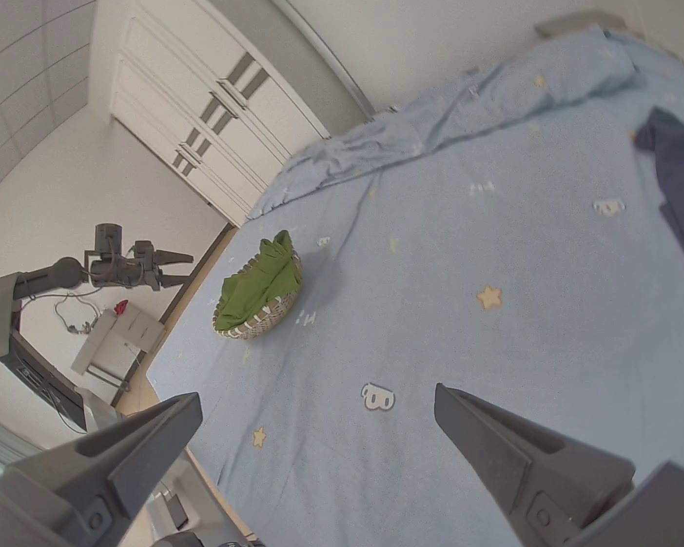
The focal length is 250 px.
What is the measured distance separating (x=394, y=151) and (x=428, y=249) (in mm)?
417

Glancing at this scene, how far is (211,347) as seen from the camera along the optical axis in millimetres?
674

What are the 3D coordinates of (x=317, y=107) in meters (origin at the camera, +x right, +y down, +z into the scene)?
(-0.119, -0.928, 1.251)

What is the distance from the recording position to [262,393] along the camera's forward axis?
0.445m

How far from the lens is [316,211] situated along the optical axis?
0.831 m

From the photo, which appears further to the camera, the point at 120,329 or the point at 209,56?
the point at 120,329

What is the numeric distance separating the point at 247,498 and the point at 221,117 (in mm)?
1887

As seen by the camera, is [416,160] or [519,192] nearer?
[519,192]

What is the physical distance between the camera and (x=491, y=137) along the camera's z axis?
1.692 ft

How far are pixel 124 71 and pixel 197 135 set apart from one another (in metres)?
0.822

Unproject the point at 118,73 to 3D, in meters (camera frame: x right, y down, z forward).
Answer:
(-1.668, -1.563, 1.146)

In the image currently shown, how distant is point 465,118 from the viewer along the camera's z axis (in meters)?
0.561

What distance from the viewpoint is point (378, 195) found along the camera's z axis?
65.5 centimetres

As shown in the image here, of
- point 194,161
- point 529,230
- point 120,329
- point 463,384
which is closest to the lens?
point 463,384

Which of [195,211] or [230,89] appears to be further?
[195,211]

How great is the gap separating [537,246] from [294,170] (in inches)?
41.69

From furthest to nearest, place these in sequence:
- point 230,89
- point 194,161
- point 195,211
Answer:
1. point 195,211
2. point 194,161
3. point 230,89

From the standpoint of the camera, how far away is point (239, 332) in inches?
19.55

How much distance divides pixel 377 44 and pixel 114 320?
370.8 centimetres

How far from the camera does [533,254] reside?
312 mm

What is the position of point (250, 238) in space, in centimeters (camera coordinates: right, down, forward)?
(-41.7, -16.1, 110.8)

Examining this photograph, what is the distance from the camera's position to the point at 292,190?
1.037 m

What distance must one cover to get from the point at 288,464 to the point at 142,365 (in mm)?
3641
